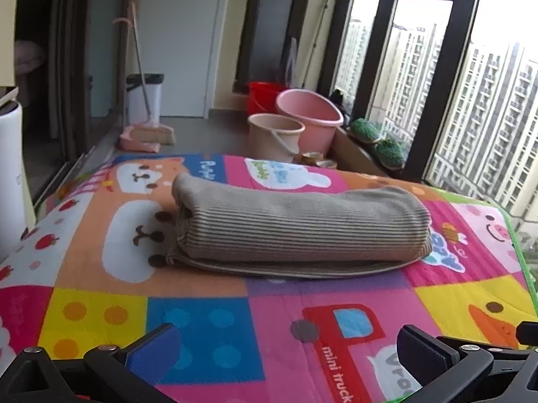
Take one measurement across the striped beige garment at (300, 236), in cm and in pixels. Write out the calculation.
True span ≈ 9.7 cm
Opposite edges: (298, 277), (303, 192)
Span in the image = √((303 - 298)² + (277 - 192)²) = 85 px
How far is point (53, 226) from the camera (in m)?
0.353
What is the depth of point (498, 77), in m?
1.001
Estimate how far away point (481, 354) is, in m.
0.083
